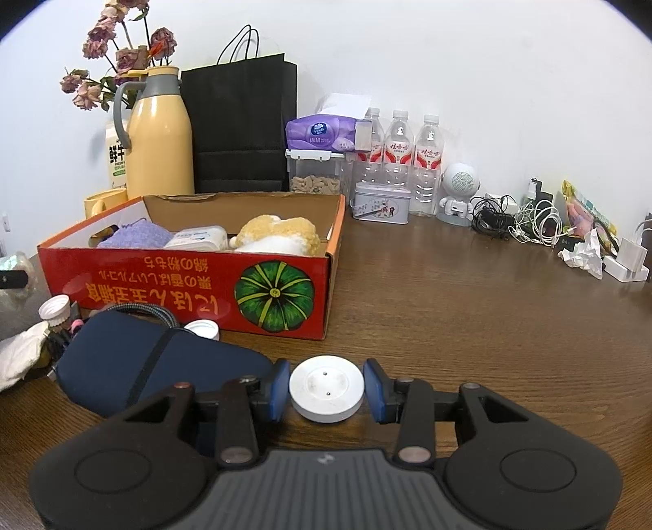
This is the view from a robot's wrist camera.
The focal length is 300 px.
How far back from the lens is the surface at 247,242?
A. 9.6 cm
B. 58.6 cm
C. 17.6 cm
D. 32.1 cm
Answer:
D
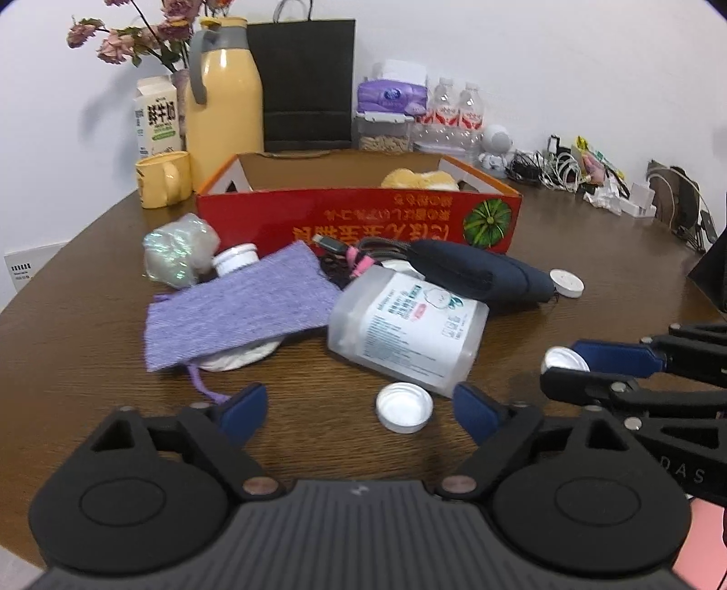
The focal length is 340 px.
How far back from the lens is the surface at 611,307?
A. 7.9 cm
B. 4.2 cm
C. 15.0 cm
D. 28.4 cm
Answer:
D
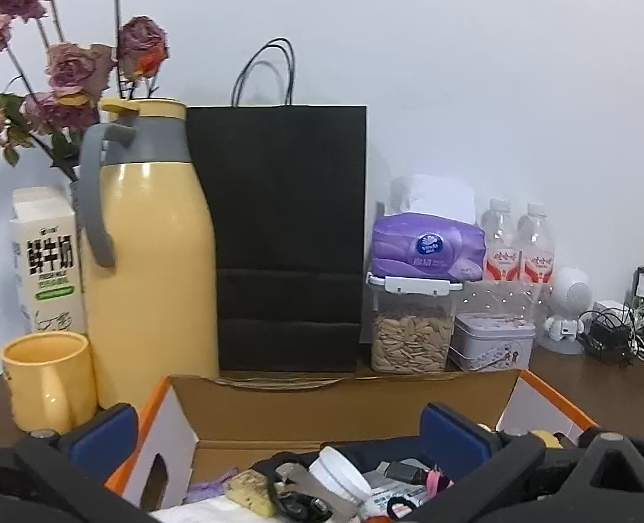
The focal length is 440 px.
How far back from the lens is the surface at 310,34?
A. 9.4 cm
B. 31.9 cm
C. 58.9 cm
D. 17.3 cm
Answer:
C
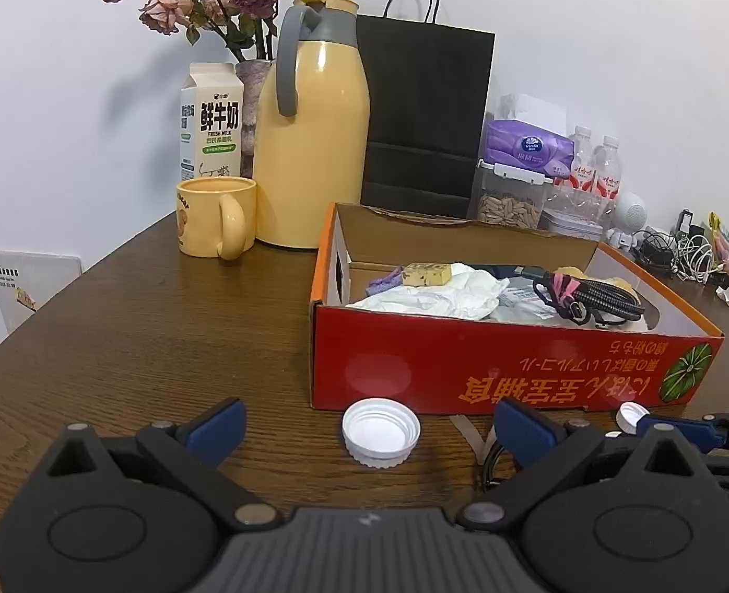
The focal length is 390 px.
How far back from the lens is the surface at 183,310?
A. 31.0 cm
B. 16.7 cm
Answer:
A
